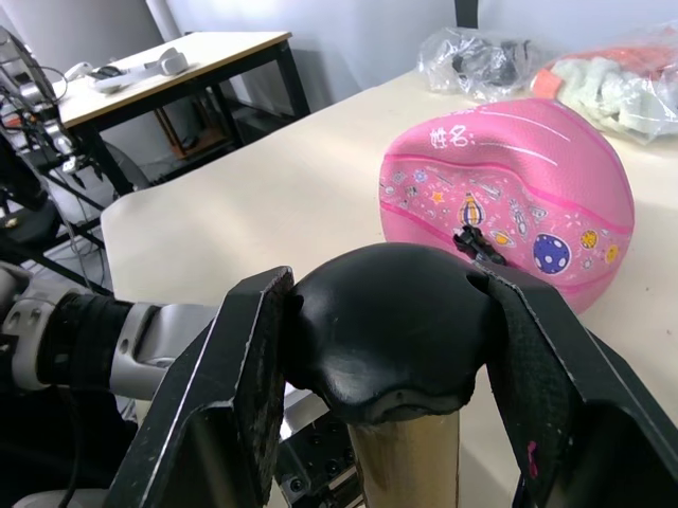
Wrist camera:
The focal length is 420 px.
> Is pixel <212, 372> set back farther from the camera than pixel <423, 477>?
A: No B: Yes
A
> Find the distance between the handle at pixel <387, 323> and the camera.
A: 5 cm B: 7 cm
B
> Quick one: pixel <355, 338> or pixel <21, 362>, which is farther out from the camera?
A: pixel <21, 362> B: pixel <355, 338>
A
